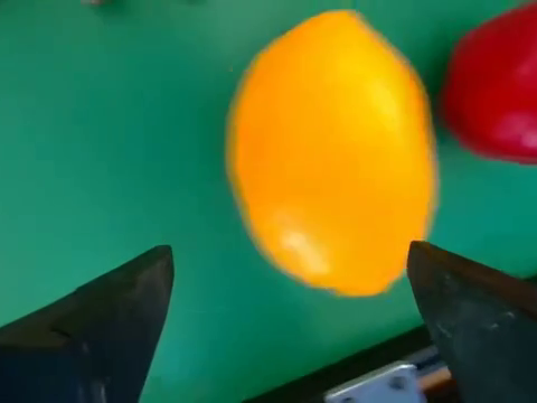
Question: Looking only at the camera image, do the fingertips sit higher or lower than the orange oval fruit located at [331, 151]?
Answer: lower

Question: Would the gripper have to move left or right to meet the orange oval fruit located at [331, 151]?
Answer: right

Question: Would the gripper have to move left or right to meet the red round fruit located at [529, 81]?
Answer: right

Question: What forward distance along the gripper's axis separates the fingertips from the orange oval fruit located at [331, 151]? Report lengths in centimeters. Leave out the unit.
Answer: 2.9

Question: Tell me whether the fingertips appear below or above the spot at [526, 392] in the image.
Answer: above

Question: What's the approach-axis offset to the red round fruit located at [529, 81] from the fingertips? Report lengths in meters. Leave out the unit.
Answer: 0.048

